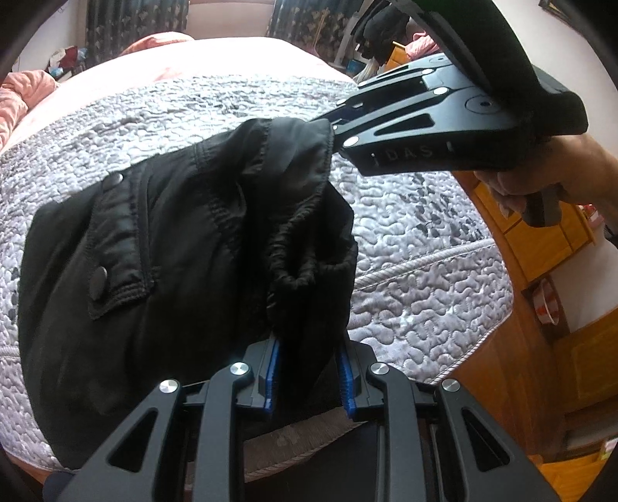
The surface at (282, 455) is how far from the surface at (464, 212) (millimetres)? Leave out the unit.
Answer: 489
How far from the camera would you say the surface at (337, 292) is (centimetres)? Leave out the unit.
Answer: 10.1
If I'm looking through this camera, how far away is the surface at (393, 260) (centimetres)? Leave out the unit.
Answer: 28.0
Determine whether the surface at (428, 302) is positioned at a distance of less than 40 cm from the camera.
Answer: Yes
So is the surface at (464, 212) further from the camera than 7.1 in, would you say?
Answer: Yes
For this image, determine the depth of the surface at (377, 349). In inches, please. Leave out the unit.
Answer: 9.0
